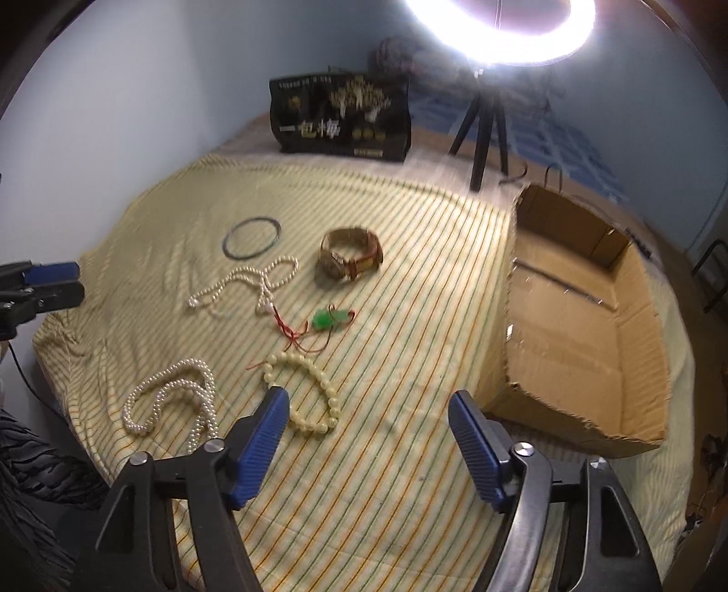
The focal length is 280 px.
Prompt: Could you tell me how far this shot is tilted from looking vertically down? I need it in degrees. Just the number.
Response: 37

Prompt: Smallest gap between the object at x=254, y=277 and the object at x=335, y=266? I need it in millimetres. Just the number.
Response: 22

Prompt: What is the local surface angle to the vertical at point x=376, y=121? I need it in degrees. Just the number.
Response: 15

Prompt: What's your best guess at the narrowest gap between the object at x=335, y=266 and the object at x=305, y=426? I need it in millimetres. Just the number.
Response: 77

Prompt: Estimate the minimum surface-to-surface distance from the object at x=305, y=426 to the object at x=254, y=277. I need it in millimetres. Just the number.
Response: 43

